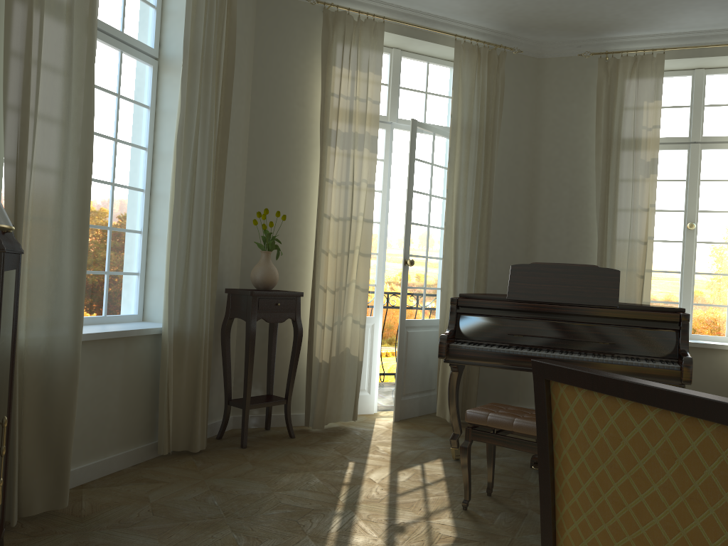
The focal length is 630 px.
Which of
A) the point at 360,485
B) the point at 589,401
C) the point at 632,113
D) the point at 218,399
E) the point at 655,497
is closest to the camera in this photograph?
the point at 655,497

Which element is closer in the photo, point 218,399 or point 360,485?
point 360,485

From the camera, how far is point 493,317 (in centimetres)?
432

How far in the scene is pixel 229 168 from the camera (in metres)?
4.79

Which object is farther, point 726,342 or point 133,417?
point 726,342

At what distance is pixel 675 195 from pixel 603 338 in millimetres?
2647

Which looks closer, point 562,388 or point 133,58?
point 562,388

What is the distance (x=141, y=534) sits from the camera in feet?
9.66

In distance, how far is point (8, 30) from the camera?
2.82 meters

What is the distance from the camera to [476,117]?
225 inches

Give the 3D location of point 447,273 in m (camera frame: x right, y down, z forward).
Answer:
(0.74, 0.00, 5.58)

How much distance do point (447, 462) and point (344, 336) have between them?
139 cm

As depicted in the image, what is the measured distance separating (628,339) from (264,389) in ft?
9.08

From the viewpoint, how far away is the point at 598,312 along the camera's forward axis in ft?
13.3

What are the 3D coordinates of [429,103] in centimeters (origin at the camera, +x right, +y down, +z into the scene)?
(62, -162, 603)

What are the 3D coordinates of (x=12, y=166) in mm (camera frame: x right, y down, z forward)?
(-1595, -485, 2861)

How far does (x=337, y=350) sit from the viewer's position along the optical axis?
5184mm

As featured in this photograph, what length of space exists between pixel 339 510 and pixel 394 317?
9996 millimetres

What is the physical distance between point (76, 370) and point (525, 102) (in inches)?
186

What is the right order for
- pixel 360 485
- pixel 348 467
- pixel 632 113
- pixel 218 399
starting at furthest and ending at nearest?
pixel 632 113
pixel 218 399
pixel 348 467
pixel 360 485

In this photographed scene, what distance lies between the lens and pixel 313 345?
5.05 m

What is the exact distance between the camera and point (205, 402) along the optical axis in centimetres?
428

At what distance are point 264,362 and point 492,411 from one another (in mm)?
2200
